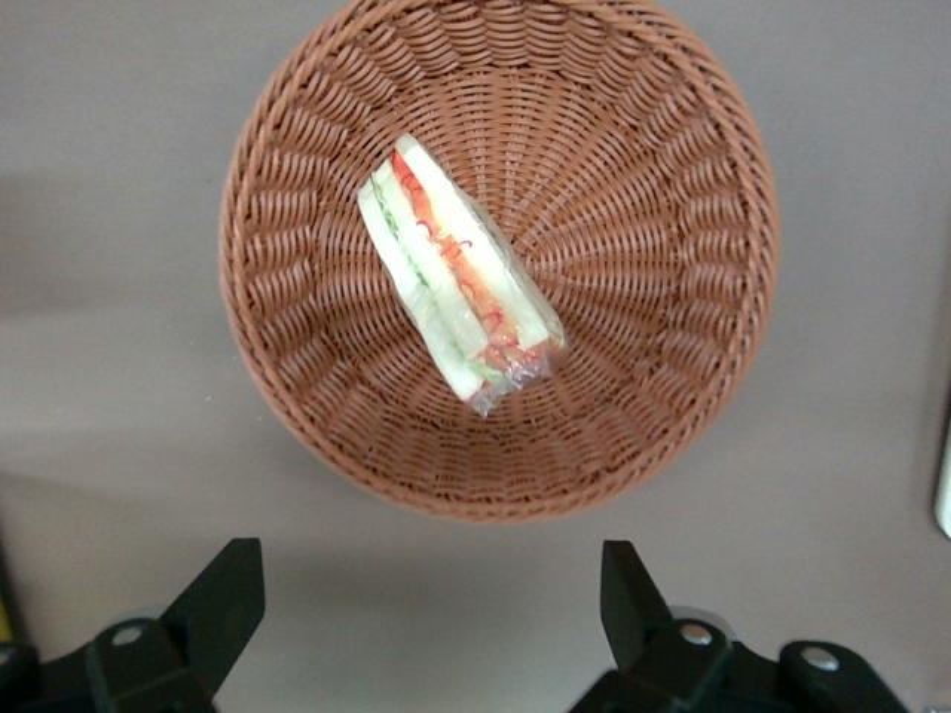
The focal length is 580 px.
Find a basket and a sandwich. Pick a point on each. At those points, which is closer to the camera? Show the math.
Basket: at (624, 253), depth ≈ 33.8 cm
Sandwich: at (453, 274), depth ≈ 25.4 cm
Comparison: 25.4 < 33.8
Closer to the camera: sandwich
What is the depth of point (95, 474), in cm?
40.1
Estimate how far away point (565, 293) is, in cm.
34.5
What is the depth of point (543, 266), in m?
0.341
